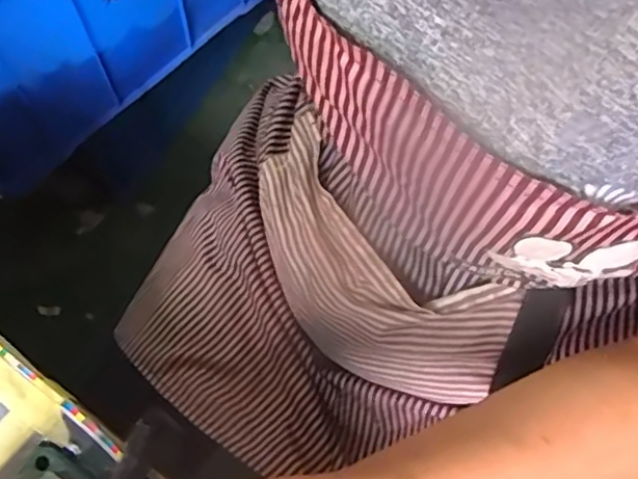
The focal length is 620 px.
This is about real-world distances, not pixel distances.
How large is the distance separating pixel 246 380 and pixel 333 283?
12.6 centimetres

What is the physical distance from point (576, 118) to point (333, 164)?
245 millimetres

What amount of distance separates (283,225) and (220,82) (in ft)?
2.96

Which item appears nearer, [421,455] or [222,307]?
[421,455]

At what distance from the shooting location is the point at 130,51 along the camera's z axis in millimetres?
842

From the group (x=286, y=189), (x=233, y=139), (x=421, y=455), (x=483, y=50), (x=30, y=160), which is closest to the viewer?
(x=483, y=50)

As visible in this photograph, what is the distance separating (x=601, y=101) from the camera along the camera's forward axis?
7.81 inches

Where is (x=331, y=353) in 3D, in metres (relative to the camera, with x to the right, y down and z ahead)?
(0.008, 0.084, 0.453)

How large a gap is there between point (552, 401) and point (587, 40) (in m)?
0.17

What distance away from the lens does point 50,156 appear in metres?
0.86

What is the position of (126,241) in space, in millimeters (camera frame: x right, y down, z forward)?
(-371, 4, 1163)

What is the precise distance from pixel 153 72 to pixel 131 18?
120mm

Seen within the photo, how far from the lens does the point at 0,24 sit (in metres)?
0.65

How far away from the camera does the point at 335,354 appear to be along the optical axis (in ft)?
1.48

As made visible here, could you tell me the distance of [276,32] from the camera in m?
1.36

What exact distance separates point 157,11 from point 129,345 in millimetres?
515

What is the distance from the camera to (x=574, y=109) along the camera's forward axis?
0.20 metres

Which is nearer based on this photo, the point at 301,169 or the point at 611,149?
the point at 611,149

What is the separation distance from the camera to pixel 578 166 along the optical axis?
21.7 centimetres

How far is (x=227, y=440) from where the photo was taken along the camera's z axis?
0.48 meters

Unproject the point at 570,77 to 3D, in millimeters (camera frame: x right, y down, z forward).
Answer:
(77, -50, 207)

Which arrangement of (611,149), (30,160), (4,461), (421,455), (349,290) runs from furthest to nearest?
(30,160) > (349,290) > (4,461) > (421,455) > (611,149)

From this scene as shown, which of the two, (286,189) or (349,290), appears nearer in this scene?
(349,290)
